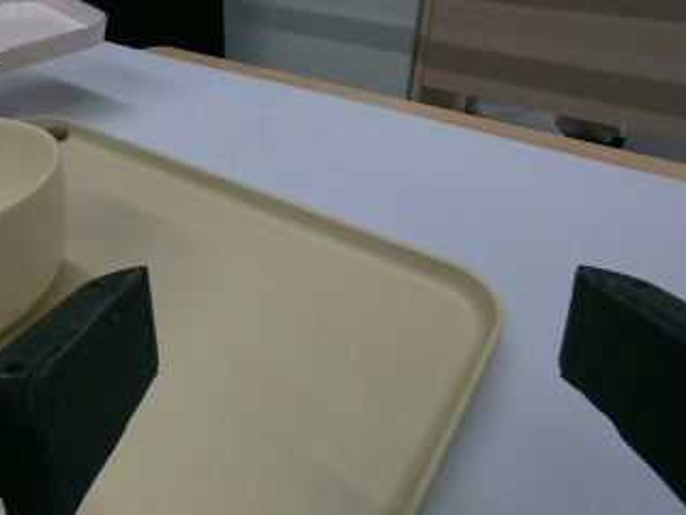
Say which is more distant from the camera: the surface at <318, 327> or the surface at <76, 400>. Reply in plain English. From the camera's viewpoint, the farther of the surface at <318, 327> and the surface at <76, 400> is the surface at <318, 327>.
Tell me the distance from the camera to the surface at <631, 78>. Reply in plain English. The surface at <631, 78> has a depth from the camera of 120.2 cm.
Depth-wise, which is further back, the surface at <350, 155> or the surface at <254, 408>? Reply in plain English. Of the surface at <350, 155> and the surface at <254, 408>, the one with the larger depth is the surface at <350, 155>.
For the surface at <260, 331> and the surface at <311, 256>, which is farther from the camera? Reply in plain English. Depth comparison of the surface at <260, 331> and the surface at <311, 256>: the farther is the surface at <311, 256>.
